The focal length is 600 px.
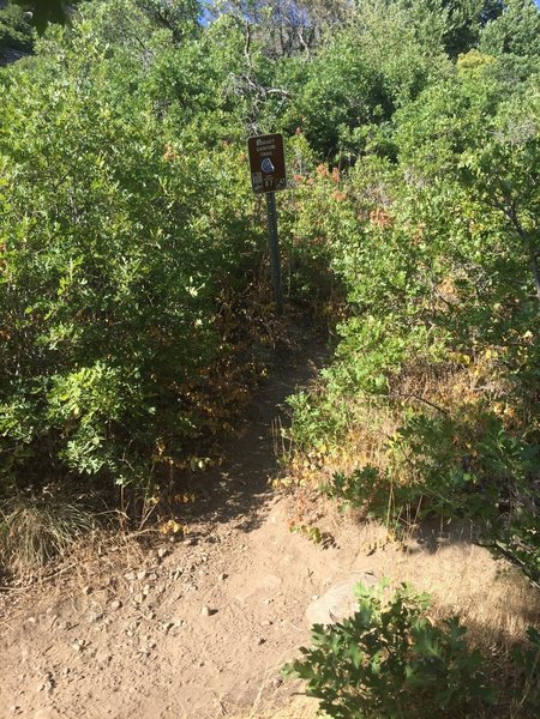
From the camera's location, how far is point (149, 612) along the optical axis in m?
3.49

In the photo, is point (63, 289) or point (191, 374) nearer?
point (63, 289)

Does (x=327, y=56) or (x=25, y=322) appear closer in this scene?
(x=25, y=322)

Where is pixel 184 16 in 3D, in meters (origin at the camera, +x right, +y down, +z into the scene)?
(-2.14, -8.56, 14.99)

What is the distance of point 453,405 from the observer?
4.12 m

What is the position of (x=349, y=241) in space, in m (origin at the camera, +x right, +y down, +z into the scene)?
(0.75, -1.11, 5.64)

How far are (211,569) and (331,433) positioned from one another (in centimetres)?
119

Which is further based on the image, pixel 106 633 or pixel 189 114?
pixel 189 114

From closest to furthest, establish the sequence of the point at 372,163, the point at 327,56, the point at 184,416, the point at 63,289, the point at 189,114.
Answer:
1. the point at 63,289
2. the point at 184,416
3. the point at 372,163
4. the point at 189,114
5. the point at 327,56

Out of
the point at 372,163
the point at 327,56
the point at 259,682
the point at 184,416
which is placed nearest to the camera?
the point at 259,682

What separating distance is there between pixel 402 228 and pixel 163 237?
179 cm

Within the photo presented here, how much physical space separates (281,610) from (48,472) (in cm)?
184

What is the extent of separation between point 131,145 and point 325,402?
2463 millimetres

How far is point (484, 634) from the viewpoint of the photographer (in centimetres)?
270

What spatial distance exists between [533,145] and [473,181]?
524mm

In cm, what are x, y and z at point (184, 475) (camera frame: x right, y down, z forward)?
(-64, 86, 448)

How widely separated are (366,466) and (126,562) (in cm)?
161

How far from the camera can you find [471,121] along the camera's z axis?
8.80 meters

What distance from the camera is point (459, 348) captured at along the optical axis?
3895mm

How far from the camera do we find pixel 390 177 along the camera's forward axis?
7.75m

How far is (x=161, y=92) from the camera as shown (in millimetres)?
10977

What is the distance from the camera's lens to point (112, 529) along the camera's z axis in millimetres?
3945

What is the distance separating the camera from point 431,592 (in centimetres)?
307
